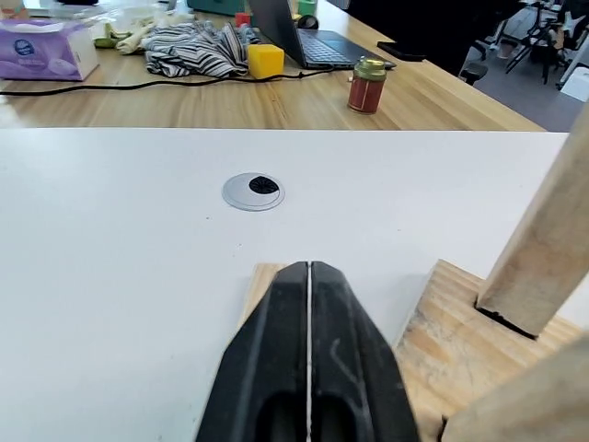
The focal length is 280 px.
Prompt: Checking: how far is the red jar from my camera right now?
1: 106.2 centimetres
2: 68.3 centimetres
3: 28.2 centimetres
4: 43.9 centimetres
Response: 4

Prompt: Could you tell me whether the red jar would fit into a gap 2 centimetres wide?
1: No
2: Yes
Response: 1

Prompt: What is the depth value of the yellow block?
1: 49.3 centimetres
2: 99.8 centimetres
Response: 1

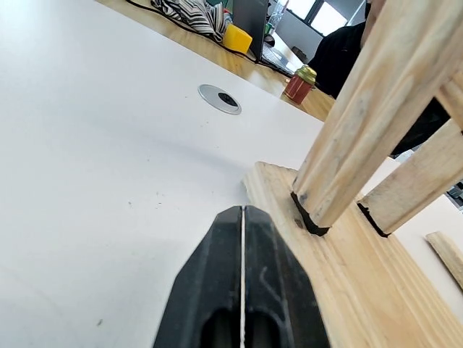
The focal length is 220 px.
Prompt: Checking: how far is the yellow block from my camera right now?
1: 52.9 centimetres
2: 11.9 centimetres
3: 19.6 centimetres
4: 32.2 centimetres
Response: 1

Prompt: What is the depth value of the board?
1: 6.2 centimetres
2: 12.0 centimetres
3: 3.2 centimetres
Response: 2

